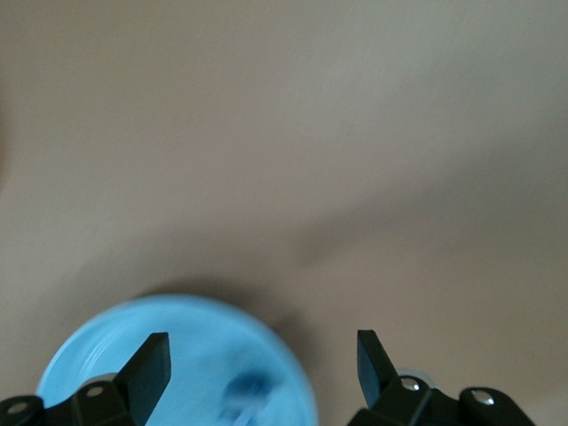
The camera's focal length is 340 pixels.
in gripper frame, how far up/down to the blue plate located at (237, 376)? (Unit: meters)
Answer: down: 0.072
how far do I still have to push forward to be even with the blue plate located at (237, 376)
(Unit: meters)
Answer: 0.085
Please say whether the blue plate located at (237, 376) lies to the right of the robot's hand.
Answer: no
